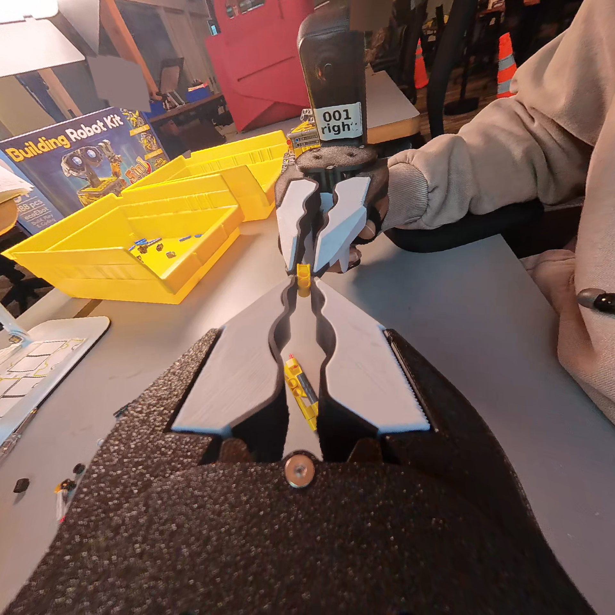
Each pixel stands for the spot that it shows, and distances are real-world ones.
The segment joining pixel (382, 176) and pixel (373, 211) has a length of three centimetres.
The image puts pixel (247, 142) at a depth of fifty-eight centimetres.
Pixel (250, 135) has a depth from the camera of eighty-nine centimetres.
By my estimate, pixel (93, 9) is forty-three centimetres from the camera.
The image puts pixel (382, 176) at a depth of twenty centimetres.
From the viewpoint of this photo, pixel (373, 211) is twenty centimetres away.
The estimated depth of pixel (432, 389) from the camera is seven centimetres.
